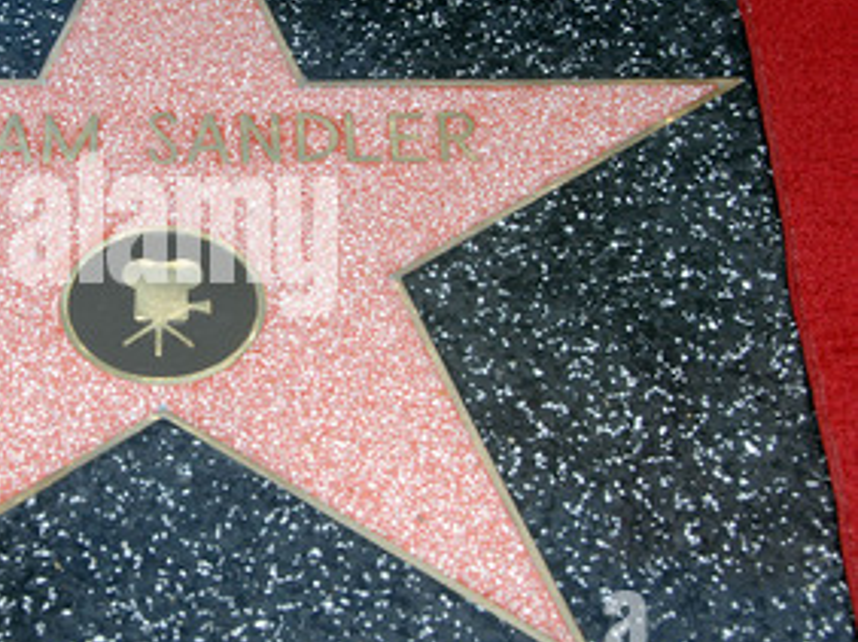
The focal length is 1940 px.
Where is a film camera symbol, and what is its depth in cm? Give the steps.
Pixel: (162, 299)
Edges: (159, 354), (165, 263)
Span in the image = sqrt((165 - 159)**2 + (354 - 263)**2) = 91 px
Physical span ~ 6.3 cm
Depth = focal length * physical span / span in the image = 1940 * 6.3 / 91 = 134.3 cm
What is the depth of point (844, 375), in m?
1.33
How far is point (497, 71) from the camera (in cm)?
144.6
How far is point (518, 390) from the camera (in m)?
1.32
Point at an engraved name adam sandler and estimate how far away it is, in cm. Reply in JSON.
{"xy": [199, 141], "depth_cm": 141.4}
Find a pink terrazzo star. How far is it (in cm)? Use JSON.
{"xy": [314, 330], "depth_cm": 133.6}
